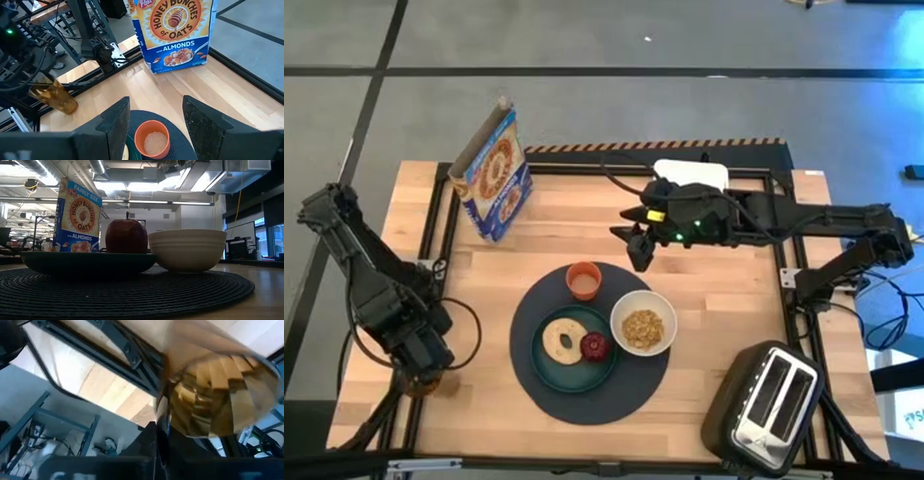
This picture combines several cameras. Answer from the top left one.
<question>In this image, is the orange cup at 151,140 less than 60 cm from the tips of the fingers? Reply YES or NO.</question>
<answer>YES.</answer>
